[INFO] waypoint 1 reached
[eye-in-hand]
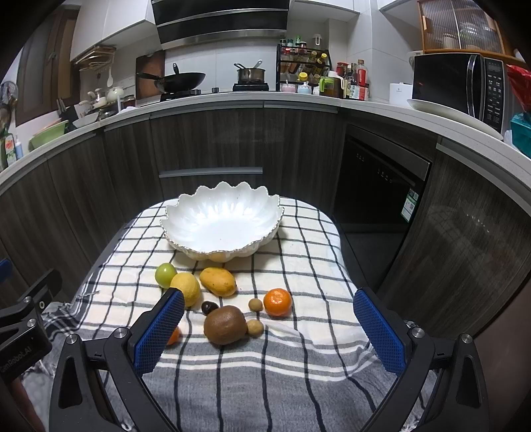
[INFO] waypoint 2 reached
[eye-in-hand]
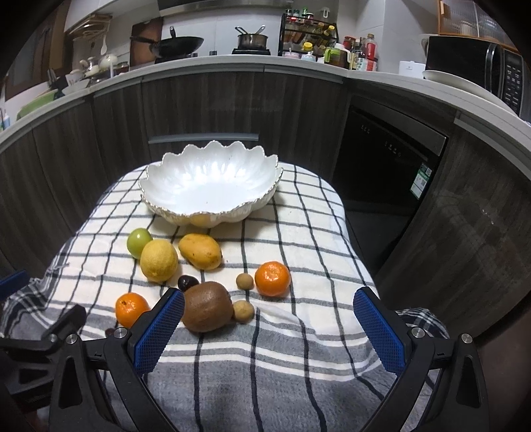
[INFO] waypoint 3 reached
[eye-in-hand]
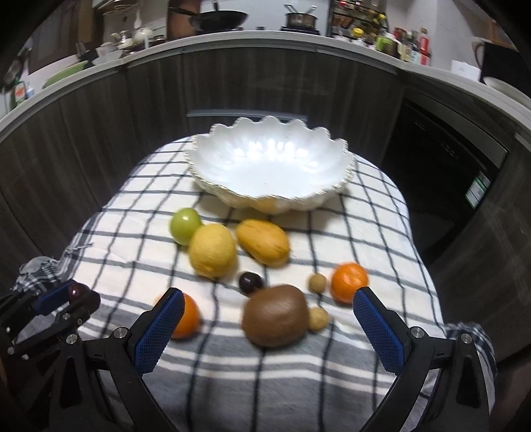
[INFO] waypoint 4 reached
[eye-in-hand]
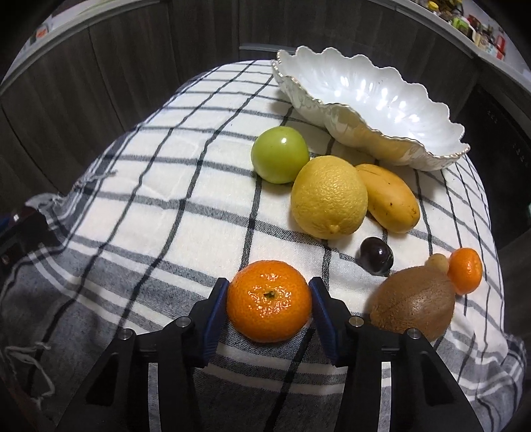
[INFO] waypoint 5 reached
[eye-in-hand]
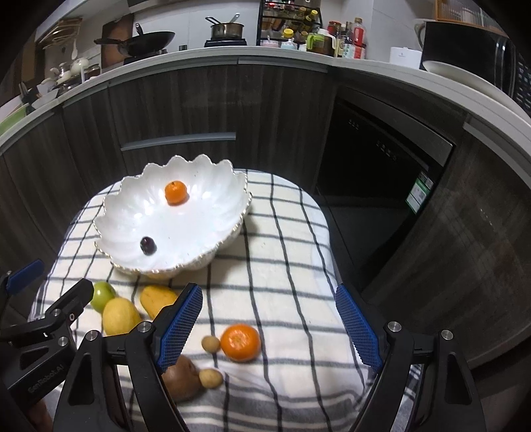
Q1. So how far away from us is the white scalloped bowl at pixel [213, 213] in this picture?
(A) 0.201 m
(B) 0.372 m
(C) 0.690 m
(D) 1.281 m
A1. B

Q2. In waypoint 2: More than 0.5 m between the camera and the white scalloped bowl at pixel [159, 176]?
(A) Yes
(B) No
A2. B

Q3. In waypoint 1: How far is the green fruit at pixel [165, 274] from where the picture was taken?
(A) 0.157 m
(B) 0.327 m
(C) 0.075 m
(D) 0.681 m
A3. B

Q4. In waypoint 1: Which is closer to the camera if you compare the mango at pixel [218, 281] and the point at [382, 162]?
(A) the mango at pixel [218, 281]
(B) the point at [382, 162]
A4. A

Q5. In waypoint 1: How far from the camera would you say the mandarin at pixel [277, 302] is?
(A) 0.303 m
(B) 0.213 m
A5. A

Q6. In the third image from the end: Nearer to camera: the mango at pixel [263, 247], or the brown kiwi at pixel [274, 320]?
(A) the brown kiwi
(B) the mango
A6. A

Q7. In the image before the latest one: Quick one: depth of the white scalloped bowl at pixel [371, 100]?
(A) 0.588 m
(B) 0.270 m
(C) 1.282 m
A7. B

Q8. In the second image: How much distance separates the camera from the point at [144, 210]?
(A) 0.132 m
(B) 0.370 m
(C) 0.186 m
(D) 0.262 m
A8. B

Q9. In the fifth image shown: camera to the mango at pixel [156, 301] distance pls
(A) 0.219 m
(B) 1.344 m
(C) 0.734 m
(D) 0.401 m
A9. A

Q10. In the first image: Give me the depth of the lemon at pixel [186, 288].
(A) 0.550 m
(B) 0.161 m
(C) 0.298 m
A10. C

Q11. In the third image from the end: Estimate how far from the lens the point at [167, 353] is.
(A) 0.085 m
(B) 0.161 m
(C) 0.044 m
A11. B

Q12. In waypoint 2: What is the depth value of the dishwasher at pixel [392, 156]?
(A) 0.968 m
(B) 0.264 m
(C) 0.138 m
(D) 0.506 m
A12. D

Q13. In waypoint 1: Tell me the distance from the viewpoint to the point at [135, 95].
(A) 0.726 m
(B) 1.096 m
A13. B

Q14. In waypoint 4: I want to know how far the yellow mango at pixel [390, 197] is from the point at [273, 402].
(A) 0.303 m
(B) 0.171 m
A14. B

